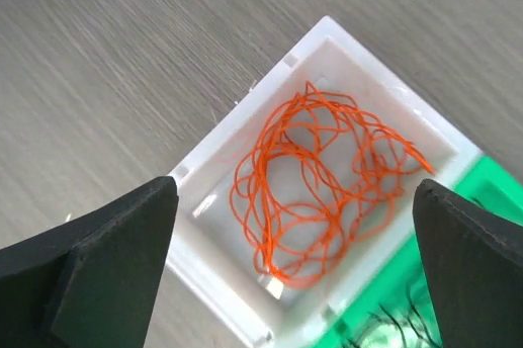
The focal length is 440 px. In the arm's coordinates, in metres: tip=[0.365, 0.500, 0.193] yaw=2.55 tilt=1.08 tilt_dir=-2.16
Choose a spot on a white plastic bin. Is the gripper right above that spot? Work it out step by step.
White plastic bin: pixel (279, 318)
Going straight down, the gripper lands at: (295, 207)
Offset right in the picture ≈ -0.010 m
Offset up in the picture ≈ -0.072 m
Picture right, in the arm's axes = (cos(yaw), sin(yaw)) = (cos(2.55), sin(2.55)) = (-0.830, 0.558)
Picture up, in the arm's axes = (-sin(yaw), cos(yaw)) = (-0.558, -0.830)
Move = offset right · picture right + offset up · picture up = -0.010 · (-0.830, 0.558) + (-0.072) · (-0.558, -0.830) = (0.048, 0.054) m
Target = tip + move = (0.365, 0.500) + (0.048, 0.054) = (0.413, 0.554) m
Distance to move = √(0.048² + 0.054²) = 0.072 m
Lined up (within 0.02 m)? 0.072 ≥ 0.02, so no
